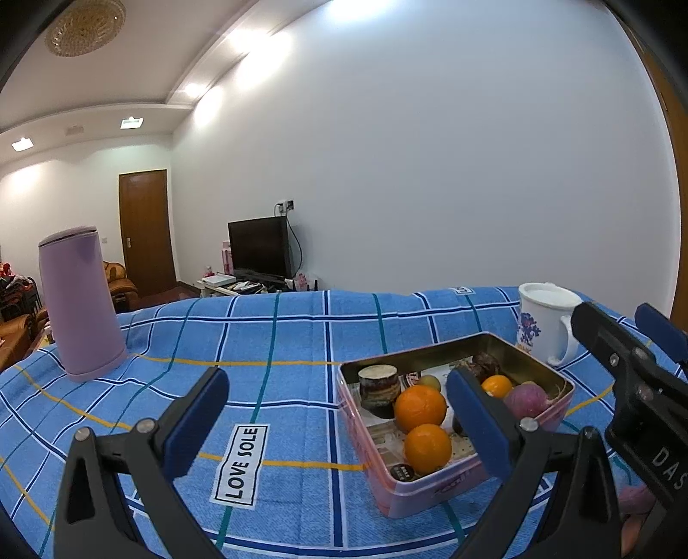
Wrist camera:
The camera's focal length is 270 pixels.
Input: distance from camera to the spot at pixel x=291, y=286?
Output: The camera is 172cm from the spot at pixel x=291, y=286.
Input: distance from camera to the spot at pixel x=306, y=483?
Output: The camera is 16cm from the spot at pixel x=306, y=483.
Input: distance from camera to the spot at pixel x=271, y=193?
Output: The camera is 195cm from the spot at pixel x=271, y=193.
